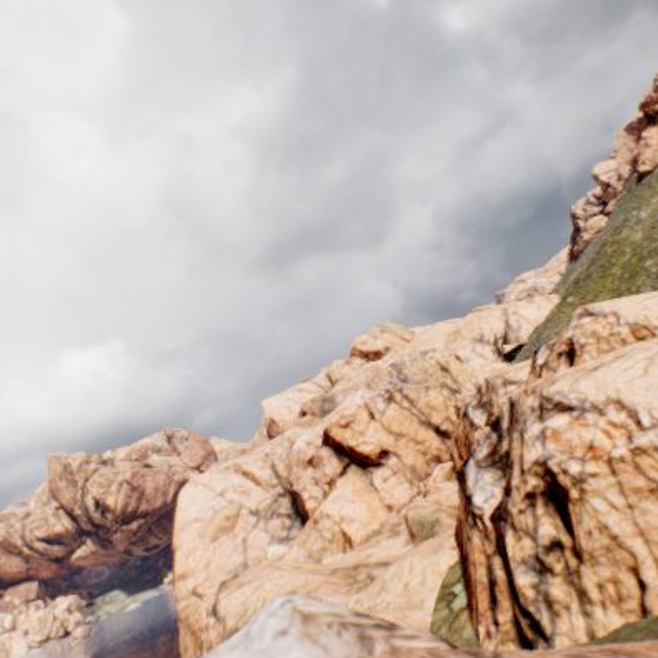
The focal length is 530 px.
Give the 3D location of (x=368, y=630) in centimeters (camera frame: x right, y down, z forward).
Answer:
(62, 459, 850)

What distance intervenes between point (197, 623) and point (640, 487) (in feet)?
209

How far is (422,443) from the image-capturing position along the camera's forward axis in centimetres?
6829

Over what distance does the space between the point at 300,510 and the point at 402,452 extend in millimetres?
17353

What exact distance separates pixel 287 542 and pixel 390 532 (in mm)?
37529

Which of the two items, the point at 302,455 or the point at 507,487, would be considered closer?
the point at 507,487

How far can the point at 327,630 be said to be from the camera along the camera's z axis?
8.37 m

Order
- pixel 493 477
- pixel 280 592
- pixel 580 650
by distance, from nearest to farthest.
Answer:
pixel 580 650
pixel 493 477
pixel 280 592

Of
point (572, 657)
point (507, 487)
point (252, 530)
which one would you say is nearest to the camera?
point (572, 657)

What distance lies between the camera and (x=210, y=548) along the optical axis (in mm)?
74517

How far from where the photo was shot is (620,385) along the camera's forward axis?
15874 millimetres

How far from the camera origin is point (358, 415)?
232 ft

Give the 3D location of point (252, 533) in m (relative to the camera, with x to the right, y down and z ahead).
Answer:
(-10.36, 27.72, 75.19)

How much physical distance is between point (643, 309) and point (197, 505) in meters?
66.7

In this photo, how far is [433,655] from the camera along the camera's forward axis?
525 cm

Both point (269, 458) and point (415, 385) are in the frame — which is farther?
point (269, 458)

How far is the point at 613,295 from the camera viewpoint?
66954 millimetres

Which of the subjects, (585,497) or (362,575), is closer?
(585,497)

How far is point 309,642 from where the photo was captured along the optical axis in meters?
8.12

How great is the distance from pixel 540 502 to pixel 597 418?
3104mm

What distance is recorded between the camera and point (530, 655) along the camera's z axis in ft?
18.8

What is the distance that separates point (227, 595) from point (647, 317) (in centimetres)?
2883

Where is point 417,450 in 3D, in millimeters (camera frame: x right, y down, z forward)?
(11175, 15146, 68049)
